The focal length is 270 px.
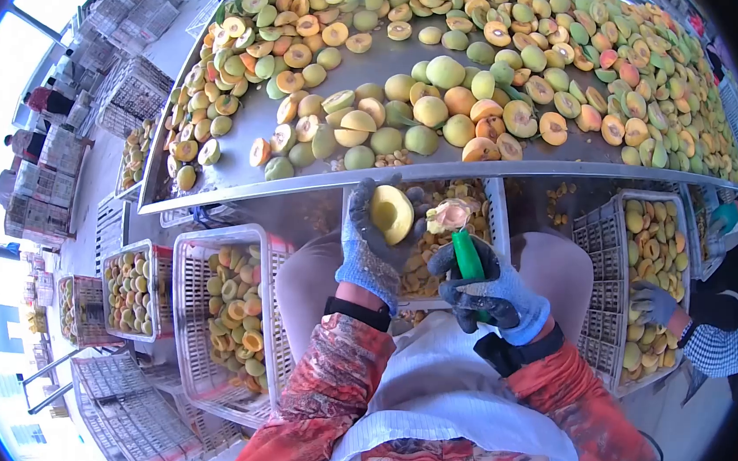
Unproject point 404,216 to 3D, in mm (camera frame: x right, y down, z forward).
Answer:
(39, -16, 297)

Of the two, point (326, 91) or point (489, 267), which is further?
point (326, 91)

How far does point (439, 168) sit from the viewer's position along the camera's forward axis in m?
0.382

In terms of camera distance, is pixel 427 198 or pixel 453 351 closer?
pixel 453 351

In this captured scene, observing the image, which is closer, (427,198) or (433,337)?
(433,337)

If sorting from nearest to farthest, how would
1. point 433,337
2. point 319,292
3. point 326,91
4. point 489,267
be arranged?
point 489,267, point 319,292, point 433,337, point 326,91

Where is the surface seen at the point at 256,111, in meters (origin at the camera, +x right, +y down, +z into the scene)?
(-0.267, -0.287, 0.560)

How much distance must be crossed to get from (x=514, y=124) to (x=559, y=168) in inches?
4.21

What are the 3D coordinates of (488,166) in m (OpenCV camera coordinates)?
(0.179, -0.095, 0.367)

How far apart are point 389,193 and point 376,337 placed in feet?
0.530

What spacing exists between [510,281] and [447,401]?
16.1 cm

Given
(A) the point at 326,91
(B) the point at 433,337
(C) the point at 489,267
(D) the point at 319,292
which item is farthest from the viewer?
(A) the point at 326,91

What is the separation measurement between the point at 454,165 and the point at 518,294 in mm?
216

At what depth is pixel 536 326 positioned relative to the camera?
0.766 feet

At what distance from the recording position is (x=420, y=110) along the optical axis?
1.382 ft

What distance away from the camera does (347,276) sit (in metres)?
0.276

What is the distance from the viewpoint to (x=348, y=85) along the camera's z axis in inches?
22.19

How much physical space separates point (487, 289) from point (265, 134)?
535mm

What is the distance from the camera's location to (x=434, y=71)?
0.431 metres

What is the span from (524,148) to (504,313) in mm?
322

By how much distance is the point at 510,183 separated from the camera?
743 millimetres

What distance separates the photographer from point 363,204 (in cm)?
30.8

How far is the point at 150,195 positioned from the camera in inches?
22.58
